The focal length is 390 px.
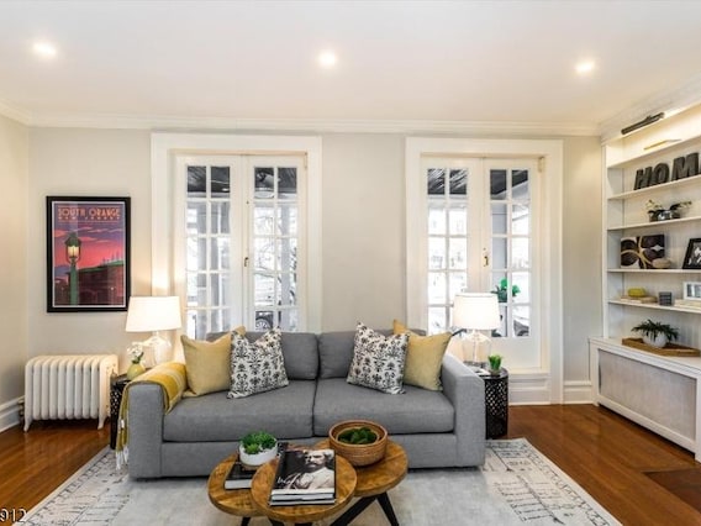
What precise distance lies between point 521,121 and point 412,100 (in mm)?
1180

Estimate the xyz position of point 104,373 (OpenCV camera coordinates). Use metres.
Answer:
(-2.02, 0.91, 3.24)

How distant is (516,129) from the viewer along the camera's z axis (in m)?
3.70

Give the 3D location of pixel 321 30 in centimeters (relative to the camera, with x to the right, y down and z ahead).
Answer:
(-16, -131, 221)

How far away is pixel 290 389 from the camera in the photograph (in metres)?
2.80

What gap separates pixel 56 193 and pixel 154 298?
1.41 m

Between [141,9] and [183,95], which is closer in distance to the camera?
[141,9]

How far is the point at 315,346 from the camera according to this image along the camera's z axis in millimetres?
3146

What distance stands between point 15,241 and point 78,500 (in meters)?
2.29

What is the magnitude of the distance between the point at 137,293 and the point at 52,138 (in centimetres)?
155

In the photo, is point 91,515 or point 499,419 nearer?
point 91,515

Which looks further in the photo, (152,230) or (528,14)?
(152,230)

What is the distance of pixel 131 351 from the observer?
3.13m

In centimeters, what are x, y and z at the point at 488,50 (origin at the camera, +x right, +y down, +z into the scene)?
(85, -131, 241)

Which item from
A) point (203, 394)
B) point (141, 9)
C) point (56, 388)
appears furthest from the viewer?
point (56, 388)

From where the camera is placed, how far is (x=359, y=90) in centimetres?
298

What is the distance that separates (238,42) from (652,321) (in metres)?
3.98

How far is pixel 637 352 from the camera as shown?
319cm

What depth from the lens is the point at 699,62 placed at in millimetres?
2574

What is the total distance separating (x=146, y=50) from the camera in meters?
2.43

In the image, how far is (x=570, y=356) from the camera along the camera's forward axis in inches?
149

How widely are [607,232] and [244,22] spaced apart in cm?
358

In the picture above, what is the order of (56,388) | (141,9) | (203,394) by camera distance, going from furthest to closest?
(56,388)
(203,394)
(141,9)
